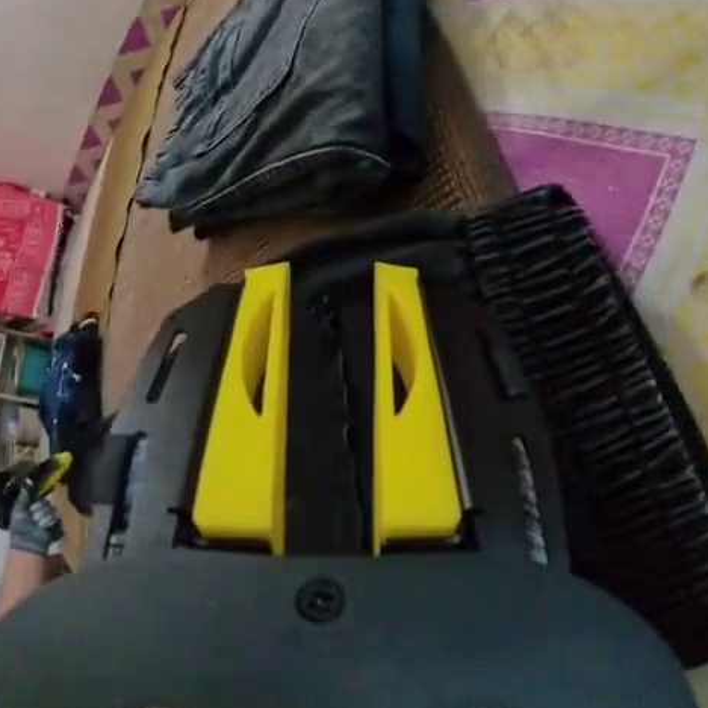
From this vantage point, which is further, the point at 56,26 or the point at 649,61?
the point at 56,26

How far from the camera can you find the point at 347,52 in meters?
0.229

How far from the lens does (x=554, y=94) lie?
19.5 centimetres

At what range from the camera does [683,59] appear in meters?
0.135

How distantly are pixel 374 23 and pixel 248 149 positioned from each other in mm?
134

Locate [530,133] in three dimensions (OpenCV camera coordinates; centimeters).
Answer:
(10.4, -12.1, 21.0)

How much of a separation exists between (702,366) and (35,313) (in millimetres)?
3594

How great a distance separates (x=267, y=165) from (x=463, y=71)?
157 millimetres

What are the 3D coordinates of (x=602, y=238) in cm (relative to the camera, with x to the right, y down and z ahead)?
(11.8, -4.9, 17.6)

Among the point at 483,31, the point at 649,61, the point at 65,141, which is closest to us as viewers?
the point at 649,61

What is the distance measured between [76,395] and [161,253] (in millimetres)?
489

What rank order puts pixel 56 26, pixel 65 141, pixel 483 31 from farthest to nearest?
1. pixel 65 141
2. pixel 56 26
3. pixel 483 31

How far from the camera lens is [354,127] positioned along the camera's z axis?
22.5 cm

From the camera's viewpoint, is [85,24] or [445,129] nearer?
[445,129]

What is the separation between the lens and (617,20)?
0.159 metres

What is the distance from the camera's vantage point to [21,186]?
2681mm

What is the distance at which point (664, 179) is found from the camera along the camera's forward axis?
5.93 inches

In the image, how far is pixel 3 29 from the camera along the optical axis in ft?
4.591

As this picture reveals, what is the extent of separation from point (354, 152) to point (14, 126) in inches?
131.63

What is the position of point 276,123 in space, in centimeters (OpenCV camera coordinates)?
(-5.4, -15.9, 26.4)

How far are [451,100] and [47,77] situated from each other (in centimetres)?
289.9

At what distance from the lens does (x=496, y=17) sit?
0.224m

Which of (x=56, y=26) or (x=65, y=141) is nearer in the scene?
(x=56, y=26)
